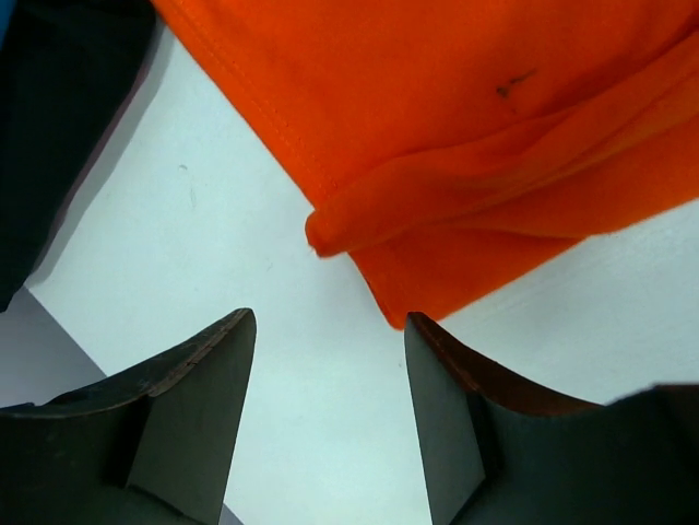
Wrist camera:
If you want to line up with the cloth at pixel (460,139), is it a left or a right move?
right

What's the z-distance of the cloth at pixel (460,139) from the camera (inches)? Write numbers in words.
seven inches

